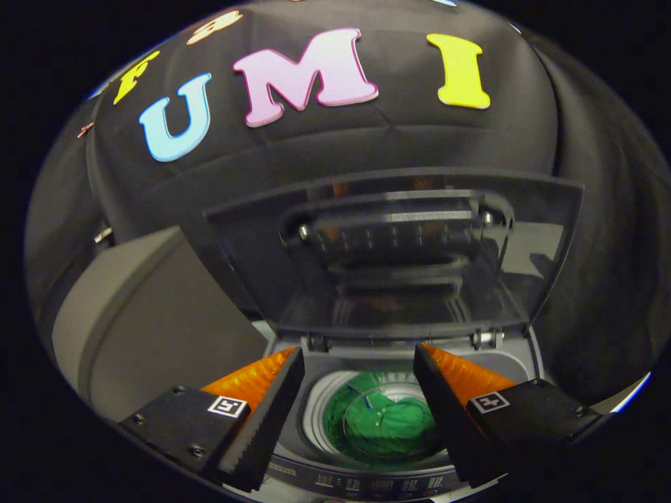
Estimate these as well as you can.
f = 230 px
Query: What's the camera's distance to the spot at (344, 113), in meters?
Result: 0.478m.
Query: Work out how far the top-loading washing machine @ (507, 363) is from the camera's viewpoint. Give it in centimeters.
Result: 21.2cm.
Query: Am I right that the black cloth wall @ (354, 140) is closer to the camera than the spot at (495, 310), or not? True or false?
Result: False.
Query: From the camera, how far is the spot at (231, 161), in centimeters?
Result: 59.4cm.
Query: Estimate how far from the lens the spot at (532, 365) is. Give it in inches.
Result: 7.2in.
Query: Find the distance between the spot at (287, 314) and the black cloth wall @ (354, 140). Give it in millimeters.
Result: 497mm.
